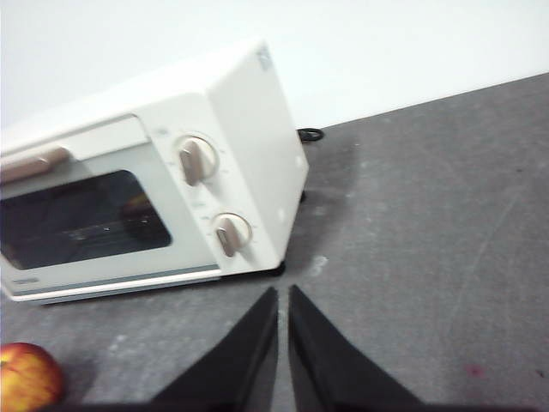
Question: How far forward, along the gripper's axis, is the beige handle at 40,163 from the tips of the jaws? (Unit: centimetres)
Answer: 20.1 cm

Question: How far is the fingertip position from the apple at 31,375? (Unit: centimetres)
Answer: 30.3 cm

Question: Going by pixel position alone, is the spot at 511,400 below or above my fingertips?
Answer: below

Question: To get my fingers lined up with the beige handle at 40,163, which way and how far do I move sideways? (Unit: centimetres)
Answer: 19.5 cm left

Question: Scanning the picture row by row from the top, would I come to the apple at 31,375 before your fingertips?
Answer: no

